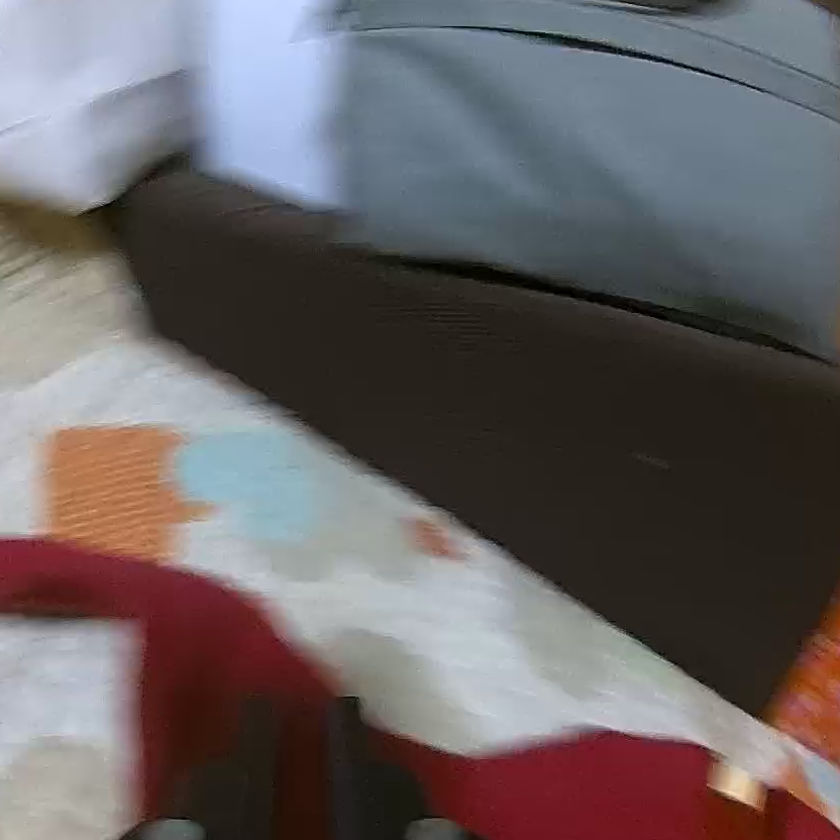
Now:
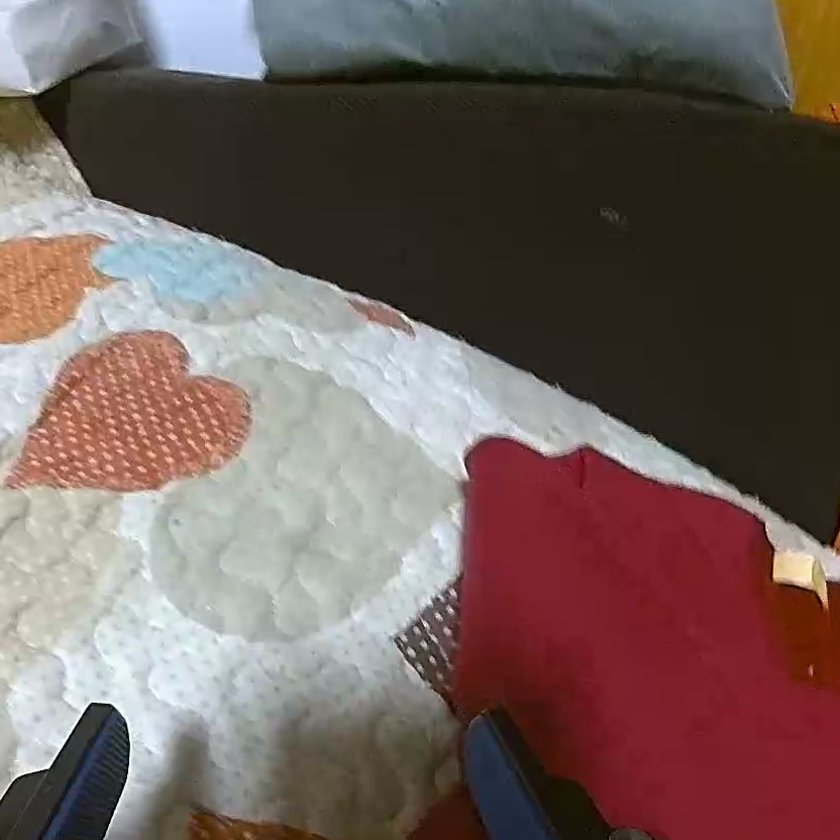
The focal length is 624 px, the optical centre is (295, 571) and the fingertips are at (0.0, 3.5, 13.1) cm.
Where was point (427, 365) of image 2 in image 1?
[478, 612]
